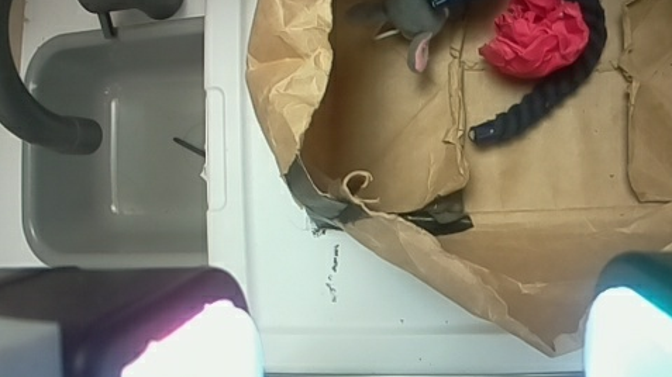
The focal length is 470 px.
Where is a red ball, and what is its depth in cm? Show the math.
Location: (537, 31)
Edge pixels: (506, 75), (567, 0)
Size in pixels = √((567 − 506)² + (75 − 0)²) = 97 px
Actual size ≈ 5.3 cm
Depth = focal length × actual size / size in pixels = 470 × 5.3 / 97 = 25.7 cm
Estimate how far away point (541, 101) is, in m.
0.28
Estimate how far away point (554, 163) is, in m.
0.29
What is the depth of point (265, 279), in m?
0.30
